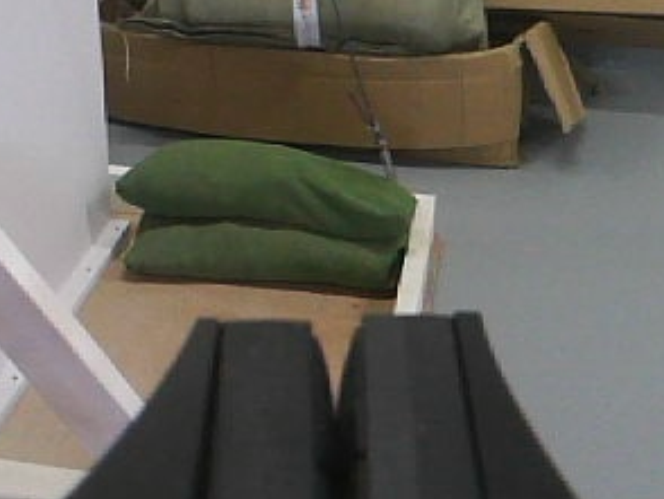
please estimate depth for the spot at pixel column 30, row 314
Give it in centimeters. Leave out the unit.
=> 118.3
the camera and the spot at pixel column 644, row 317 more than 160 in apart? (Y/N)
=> N.
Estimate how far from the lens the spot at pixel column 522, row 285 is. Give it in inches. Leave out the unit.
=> 72.2
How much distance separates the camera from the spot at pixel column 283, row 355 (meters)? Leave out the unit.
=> 0.115
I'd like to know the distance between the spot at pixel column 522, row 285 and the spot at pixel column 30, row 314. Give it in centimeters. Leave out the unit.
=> 90.0
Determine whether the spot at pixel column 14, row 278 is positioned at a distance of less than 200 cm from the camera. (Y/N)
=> Y.
